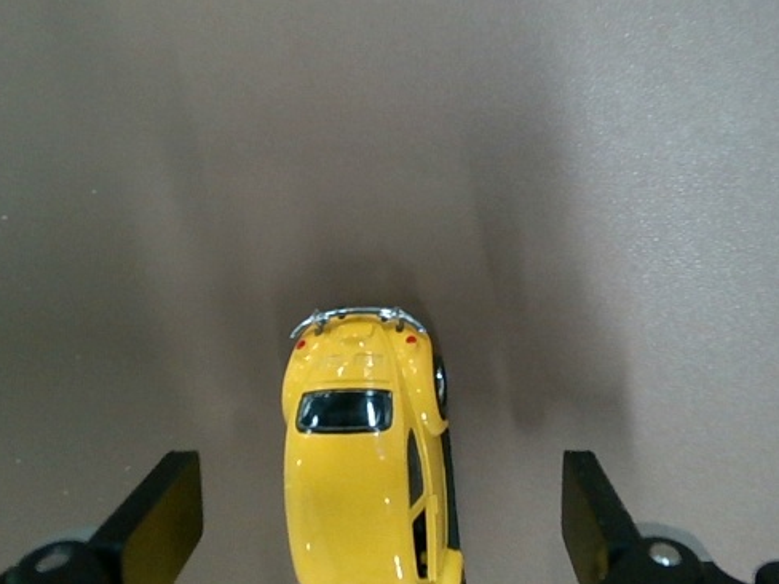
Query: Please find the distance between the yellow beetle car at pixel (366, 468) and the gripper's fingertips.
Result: roughly 0.7cm
